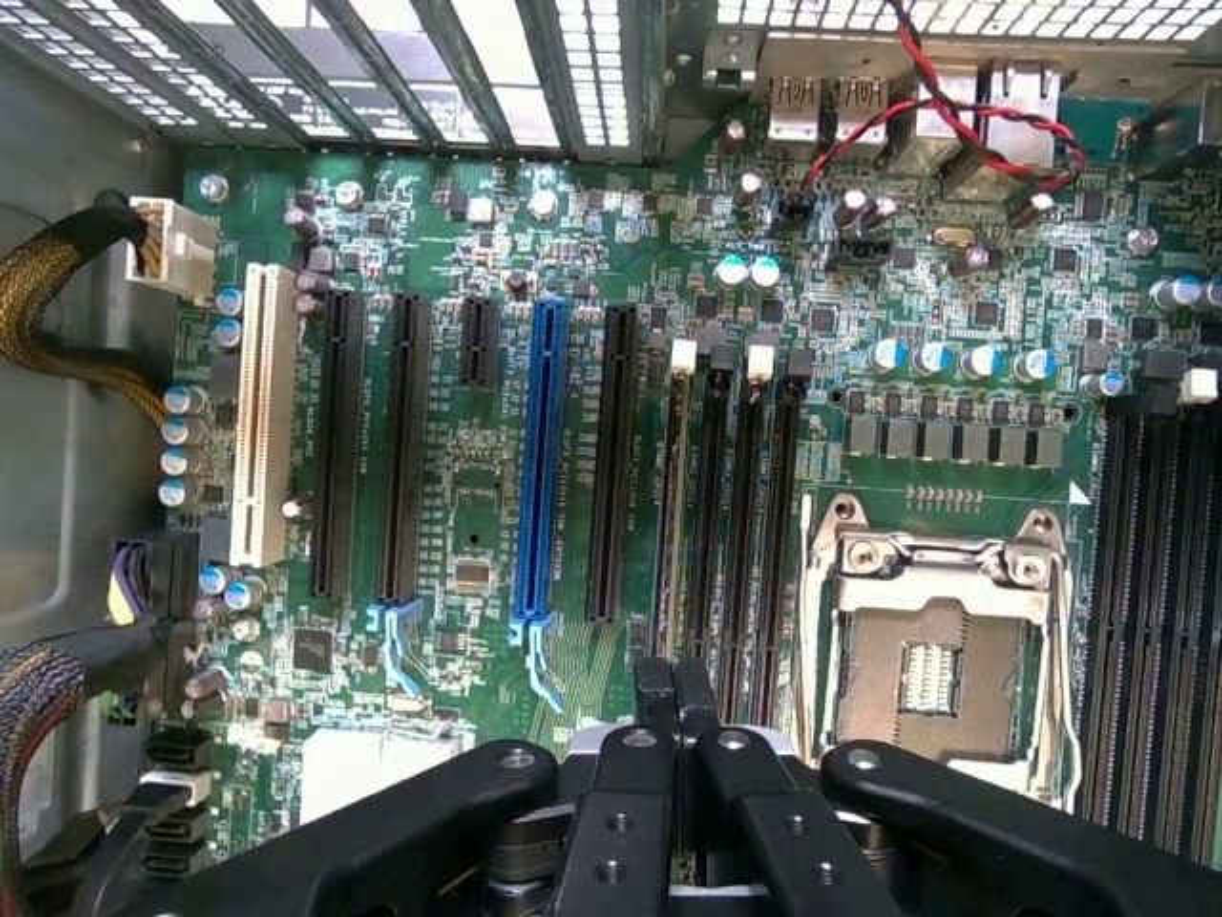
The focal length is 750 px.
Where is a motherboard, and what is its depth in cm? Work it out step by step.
Position in the image: (527, 428)
Edges: (164, 501), (1104, 448)
Apparent span = sqrt((1104 - 164)^2 + (501 - 448)^2) = 941 px
Actual span ≈ 27.0 cm
Depth = focal length * actual span / apparent span = 750 * 27.0 / 941 = 21.5 cm
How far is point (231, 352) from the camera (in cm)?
22.1
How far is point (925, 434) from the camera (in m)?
0.209
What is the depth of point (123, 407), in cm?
21.4
